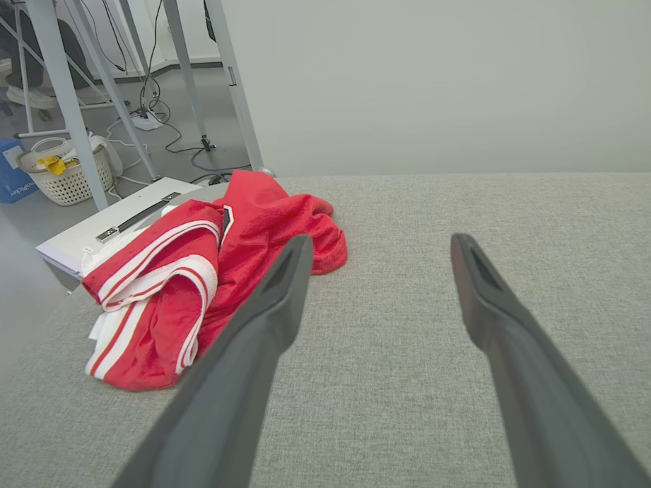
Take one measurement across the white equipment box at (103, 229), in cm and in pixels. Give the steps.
Physical size ≈ 30.8 cm
Endpoints: (52, 270), (170, 178)
Apparent size = √((170 - 52)² + (270 - 178)²) = 150 px
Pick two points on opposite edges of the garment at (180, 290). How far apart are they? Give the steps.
Physical size ≈ 18.7 cm
Endpoints: (94, 352), (313, 197)
Apparent size = √((313 - 94)² + (352 - 197)²) = 268 px
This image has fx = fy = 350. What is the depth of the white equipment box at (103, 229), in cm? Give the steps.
Distance from the camera = focal length × physical size / apparent size = 350 × 30.8 / 150 = 71.9 cm
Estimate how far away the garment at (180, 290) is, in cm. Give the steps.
Distance from the camera = focal length × physical size / apparent size = 350 × 18.7 / 268 = 24.4 cm
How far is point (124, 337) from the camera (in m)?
0.23
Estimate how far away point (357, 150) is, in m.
0.65
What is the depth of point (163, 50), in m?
2.30
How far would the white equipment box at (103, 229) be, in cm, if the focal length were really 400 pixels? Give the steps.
Distance from the camera = focal length × physical size / apparent size = 400 × 30.8 / 150 = 82.1 cm
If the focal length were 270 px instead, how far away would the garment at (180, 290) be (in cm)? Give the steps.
Distance from the camera = focal length × physical size / apparent size = 270 × 18.7 / 268 = 18.8 cm
